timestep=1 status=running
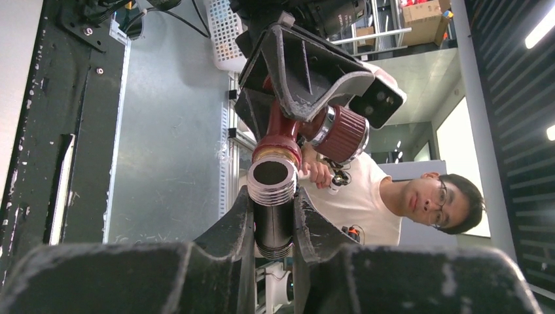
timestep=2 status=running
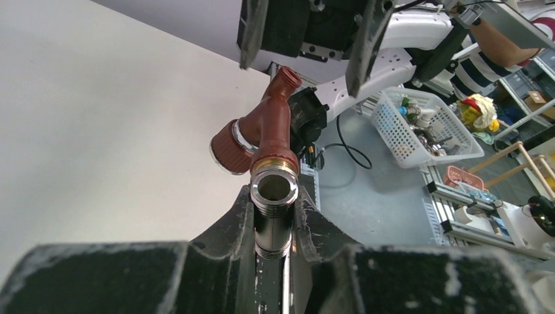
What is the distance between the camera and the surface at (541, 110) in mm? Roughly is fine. 3295 mm.
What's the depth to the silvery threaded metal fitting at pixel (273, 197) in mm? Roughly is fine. Roughly 138 mm.
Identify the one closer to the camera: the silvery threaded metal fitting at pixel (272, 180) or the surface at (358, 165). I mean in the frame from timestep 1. The silvery threaded metal fitting at pixel (272, 180) is in front.
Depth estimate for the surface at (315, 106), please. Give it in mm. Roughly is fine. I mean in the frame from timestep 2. Roughly 522 mm.
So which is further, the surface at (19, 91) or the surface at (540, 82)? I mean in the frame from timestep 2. It would be the surface at (540, 82).
